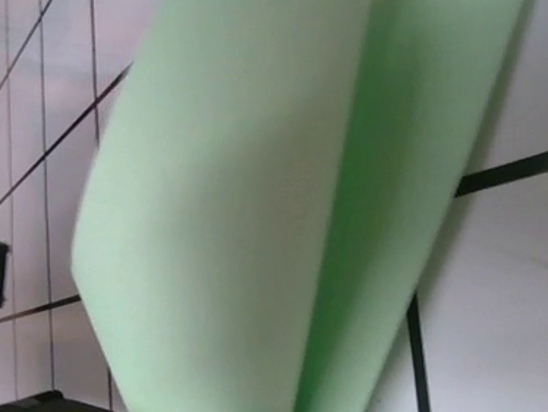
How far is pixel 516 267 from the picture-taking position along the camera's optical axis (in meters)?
0.11

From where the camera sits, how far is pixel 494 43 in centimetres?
12.1

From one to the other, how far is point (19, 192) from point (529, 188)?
16.38 inches

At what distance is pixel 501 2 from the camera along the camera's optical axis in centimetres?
12.0

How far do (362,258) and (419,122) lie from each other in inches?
1.41

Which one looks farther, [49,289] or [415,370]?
[49,289]

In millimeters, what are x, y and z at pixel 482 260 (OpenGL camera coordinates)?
(44, -11, -120)

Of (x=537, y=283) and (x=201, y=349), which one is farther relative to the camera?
(x=201, y=349)

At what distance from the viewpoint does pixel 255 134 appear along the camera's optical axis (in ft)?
0.40

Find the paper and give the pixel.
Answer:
[264, 210]

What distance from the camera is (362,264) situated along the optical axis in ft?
0.47

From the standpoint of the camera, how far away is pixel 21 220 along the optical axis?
44.2cm

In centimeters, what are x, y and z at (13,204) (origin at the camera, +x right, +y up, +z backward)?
(-20.4, 0.1, -46.1)

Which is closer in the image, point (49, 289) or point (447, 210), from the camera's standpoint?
point (447, 210)

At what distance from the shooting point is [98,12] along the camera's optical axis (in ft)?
1.04

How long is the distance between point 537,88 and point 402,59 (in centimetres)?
3.7

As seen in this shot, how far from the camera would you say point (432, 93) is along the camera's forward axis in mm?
133

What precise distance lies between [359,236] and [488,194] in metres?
0.04
